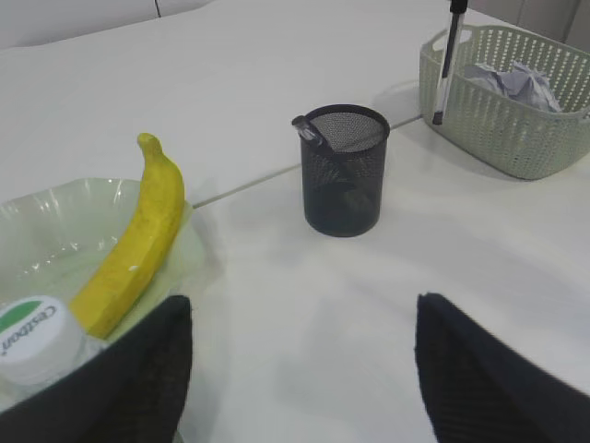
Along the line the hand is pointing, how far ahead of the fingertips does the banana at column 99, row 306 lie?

20 centimeters from the fingertips.

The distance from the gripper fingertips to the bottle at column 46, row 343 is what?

I estimate 11 centimeters.

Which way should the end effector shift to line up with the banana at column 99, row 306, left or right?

Left.

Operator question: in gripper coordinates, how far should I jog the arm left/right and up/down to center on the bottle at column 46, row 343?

To line the gripper up with the bottle at column 46, row 343 in its own frame, it should move 10 centimeters to the left and 4 centimeters down.

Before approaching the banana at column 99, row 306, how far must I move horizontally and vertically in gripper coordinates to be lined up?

Shift 16 centimeters to the left and 13 centimeters down.

